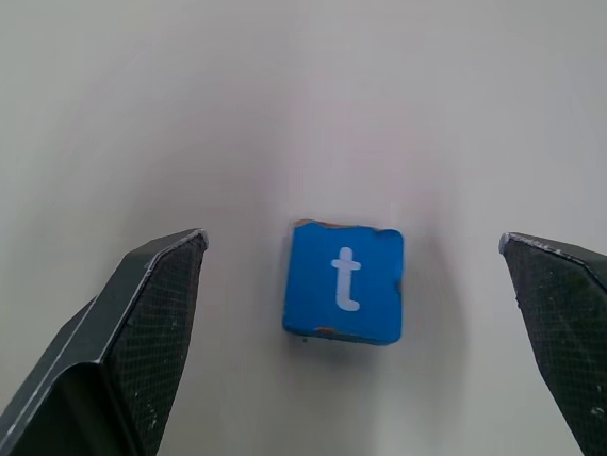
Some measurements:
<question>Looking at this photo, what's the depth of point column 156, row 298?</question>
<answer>about 2.8 in</answer>
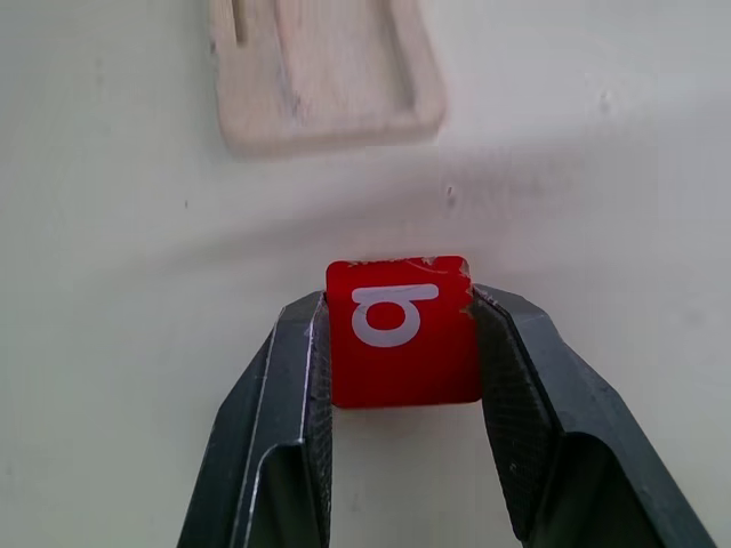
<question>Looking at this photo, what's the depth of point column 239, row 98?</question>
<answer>about 4.8 in</answer>
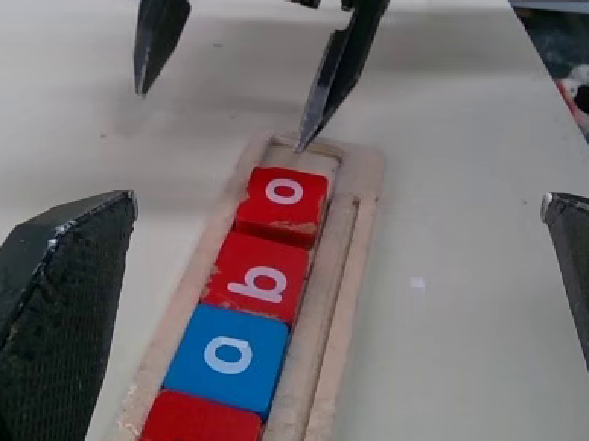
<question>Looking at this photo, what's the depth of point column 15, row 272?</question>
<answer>about 2.7 in</answer>
